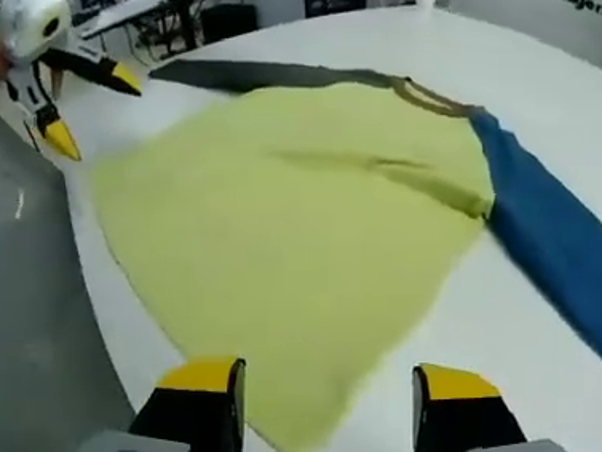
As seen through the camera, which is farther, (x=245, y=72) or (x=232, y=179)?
(x=245, y=72)

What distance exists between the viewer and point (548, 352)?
0.162 meters

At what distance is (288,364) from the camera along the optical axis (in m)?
0.182

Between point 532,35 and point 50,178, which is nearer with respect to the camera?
point 50,178

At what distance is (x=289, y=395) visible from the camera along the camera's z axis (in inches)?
6.66

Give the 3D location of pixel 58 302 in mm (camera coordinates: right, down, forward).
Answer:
(-196, 64, 216)

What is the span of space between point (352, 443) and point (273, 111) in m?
0.353

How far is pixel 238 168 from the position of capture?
0.314m

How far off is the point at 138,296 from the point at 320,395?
144mm

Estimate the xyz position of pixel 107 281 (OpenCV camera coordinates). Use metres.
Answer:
(-0.152, 0.045, 0.231)

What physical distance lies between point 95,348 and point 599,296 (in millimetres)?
373

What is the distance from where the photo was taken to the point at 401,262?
22.6cm

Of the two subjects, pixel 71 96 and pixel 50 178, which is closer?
pixel 50 178

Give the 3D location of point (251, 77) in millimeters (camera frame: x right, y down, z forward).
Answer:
(-78, -225, 475)

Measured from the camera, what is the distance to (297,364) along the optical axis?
182mm

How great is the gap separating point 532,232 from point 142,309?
0.956 feet

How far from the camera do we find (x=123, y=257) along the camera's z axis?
0.246m

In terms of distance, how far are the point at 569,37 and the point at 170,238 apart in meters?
2.746

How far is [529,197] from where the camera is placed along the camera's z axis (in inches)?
9.99

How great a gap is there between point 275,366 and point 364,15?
937mm

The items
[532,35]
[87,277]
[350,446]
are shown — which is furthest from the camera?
[532,35]

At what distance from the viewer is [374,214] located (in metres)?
0.260

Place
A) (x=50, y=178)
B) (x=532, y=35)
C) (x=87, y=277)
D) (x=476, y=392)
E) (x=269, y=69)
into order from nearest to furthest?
1. (x=476, y=392)
2. (x=87, y=277)
3. (x=50, y=178)
4. (x=269, y=69)
5. (x=532, y=35)
